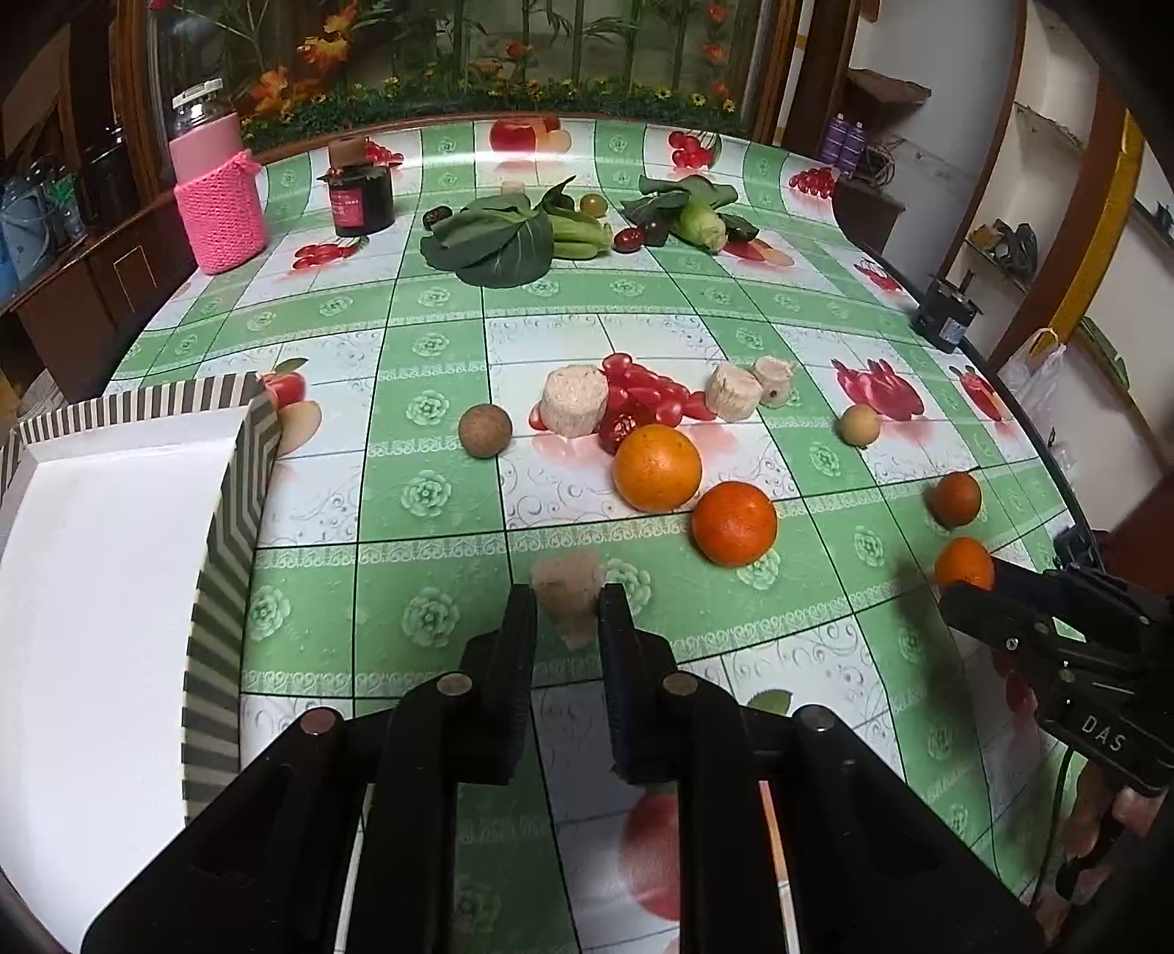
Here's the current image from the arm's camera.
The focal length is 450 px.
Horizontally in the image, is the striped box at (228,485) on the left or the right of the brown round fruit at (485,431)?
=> left
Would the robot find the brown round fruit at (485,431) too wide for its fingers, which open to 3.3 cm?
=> nope
